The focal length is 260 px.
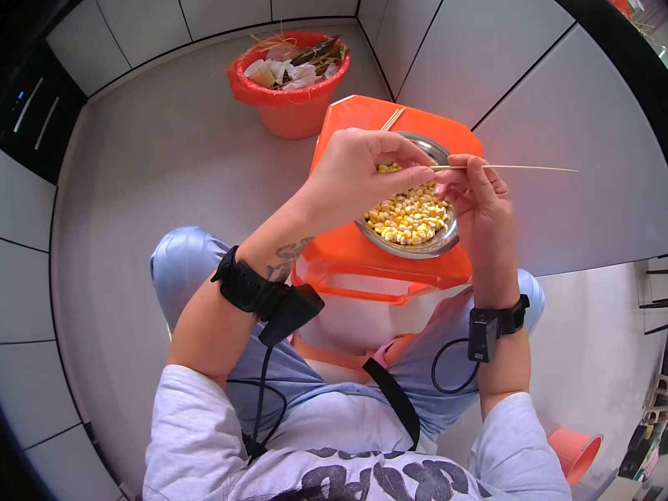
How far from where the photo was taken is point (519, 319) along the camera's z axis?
0.248 metres

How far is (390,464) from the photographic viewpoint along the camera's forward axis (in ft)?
0.721

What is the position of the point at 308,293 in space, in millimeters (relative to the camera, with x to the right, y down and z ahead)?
(-23, 39, 228)

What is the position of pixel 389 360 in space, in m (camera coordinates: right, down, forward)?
(0.137, 0.283, 0.604)

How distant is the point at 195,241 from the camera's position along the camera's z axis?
26.2cm

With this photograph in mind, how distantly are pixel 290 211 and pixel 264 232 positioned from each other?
0.028 meters

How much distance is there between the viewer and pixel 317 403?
0.355 m

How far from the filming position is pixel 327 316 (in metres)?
0.795

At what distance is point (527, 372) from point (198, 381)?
0.402 meters

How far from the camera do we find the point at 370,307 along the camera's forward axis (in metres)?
0.807

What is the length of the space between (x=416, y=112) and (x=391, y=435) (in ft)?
1.723

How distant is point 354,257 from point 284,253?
149 millimetres

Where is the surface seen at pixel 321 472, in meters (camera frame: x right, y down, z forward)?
(-0.021, 0.227, 0.190)

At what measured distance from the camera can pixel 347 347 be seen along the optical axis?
2.489 feet

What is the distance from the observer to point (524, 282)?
0.315 meters

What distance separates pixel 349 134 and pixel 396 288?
27.82 inches

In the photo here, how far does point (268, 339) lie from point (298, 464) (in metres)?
0.142

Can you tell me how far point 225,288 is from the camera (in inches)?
8.08
